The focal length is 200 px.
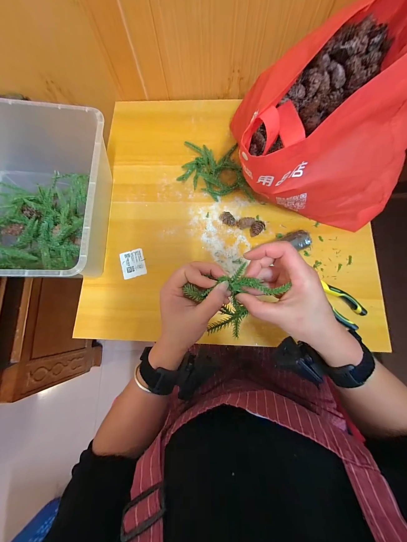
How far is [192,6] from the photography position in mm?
382

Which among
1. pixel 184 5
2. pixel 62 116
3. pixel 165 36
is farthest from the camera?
pixel 62 116

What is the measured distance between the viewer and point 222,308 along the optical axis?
255mm

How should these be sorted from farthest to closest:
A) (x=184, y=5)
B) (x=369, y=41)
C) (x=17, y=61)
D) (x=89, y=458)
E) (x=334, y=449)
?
(x=17, y=61) → (x=184, y=5) → (x=369, y=41) → (x=89, y=458) → (x=334, y=449)

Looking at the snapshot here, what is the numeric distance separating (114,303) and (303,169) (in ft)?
1.36

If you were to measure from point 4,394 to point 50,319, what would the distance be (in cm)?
19.9

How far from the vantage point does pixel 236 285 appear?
0.743 feet

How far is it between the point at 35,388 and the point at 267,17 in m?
1.01

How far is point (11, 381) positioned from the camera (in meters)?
0.48

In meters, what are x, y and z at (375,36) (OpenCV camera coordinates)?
(0.288, -0.393, 0.338)

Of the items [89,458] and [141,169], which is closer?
[89,458]

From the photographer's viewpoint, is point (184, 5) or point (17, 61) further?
point (17, 61)

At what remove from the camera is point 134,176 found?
18.90 inches

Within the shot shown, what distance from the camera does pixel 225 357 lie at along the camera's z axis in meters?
0.45

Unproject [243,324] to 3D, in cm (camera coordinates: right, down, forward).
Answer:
(7.7, 10.3, 38.7)

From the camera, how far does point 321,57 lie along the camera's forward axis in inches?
14.00

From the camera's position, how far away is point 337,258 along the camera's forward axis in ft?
1.35

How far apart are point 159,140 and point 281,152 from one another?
1.295 ft

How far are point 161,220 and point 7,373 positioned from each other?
0.51 metres

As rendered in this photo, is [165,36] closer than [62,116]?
Yes

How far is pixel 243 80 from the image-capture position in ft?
1.63

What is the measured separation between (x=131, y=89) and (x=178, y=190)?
31.5cm

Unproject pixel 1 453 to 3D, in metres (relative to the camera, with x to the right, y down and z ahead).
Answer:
(-1.196, 1.081, 1.192)
